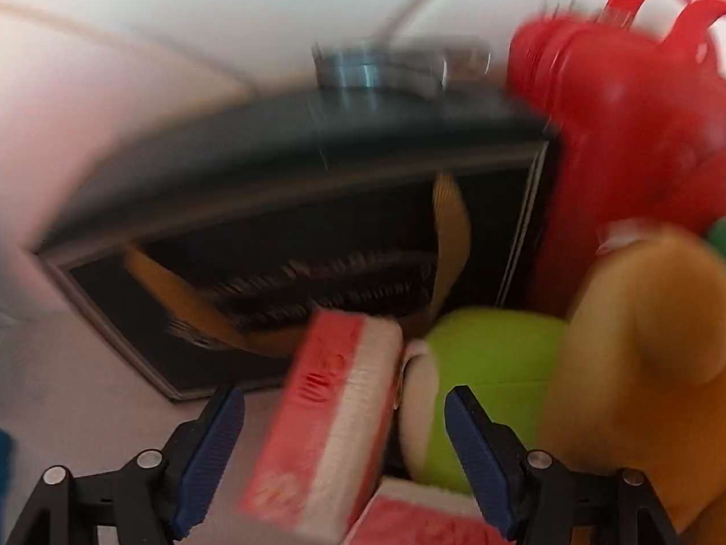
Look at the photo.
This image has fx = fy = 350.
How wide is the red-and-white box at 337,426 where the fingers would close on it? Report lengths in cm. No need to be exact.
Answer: Probably around 5 cm.
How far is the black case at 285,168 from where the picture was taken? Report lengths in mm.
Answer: Somewhere near 138 mm.
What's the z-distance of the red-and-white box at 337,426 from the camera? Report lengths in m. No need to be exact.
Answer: 0.15 m or so.
